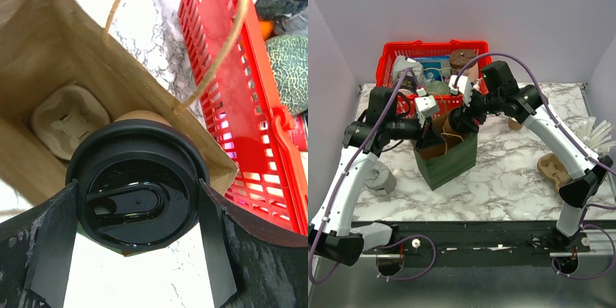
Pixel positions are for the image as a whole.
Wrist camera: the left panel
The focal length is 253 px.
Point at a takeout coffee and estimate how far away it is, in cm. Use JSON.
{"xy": [135, 190], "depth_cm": 13.9}
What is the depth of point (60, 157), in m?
0.393
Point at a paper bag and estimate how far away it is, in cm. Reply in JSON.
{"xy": [1, 71], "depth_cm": 24.9}
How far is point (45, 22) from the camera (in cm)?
23.6
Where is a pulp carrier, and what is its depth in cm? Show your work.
Pixel: (64, 125)
Endpoints: (43, 142), (93, 96)
Span in the image = sqrt((93 - 43)**2 + (142 - 96)**2) = 68 px
Physical span ~ 10.6 cm
Distance from the camera = focal length * physical span / span in the image = 253 * 10.6 / 68 = 39.4 cm
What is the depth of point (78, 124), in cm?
41.8
